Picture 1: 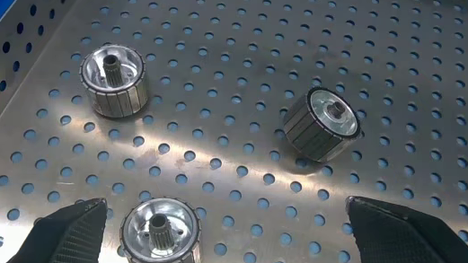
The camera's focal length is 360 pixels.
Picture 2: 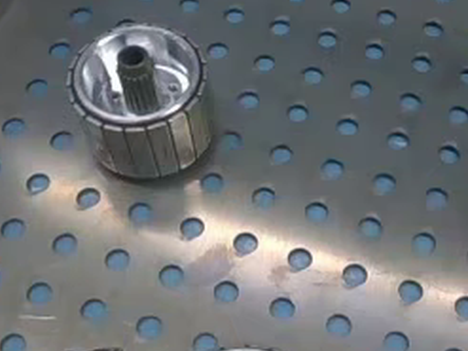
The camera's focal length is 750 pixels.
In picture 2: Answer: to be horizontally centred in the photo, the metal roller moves right.
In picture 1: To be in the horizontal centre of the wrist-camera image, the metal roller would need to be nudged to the right.
